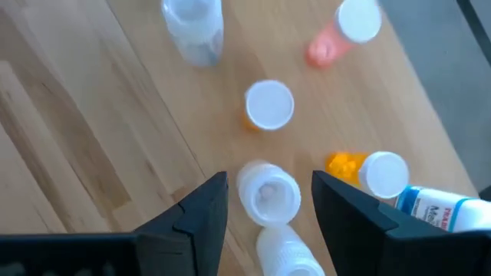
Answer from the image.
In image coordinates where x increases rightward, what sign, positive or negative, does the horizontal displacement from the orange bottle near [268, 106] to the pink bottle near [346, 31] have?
Positive.
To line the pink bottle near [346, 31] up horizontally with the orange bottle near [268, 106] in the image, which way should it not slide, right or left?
Right.
